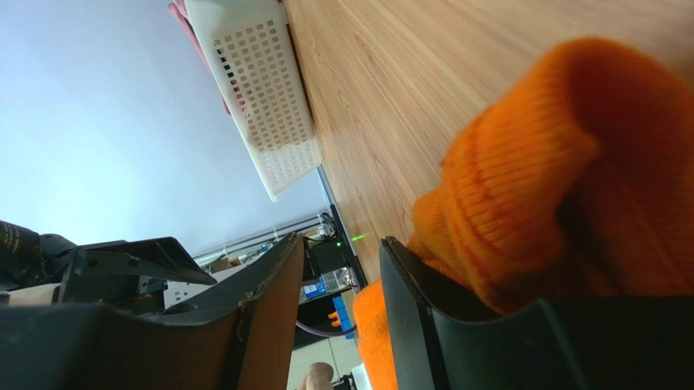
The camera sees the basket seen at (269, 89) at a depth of forty-eight centimetres.
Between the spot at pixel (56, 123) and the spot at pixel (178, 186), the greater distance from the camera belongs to the spot at pixel (178, 186).
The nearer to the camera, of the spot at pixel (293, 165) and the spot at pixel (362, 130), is the spot at pixel (362, 130).
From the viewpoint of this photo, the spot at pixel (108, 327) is three centimetres away.
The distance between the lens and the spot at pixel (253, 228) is one hundred four centimetres.
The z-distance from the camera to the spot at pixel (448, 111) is ten centimetres.
